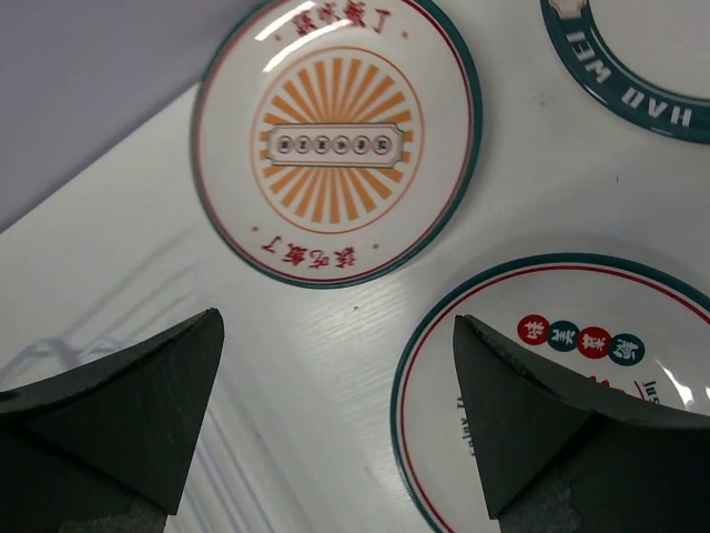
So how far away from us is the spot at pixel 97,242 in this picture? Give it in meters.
roughly 0.372 meters
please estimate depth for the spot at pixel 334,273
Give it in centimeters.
roughly 28.6 centimeters
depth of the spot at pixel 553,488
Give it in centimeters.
roughly 7.5 centimeters
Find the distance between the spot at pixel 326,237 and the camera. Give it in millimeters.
roughly 299 millimeters
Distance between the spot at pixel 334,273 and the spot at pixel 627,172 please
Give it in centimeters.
roughly 18.0 centimeters
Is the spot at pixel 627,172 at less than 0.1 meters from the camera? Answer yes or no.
no
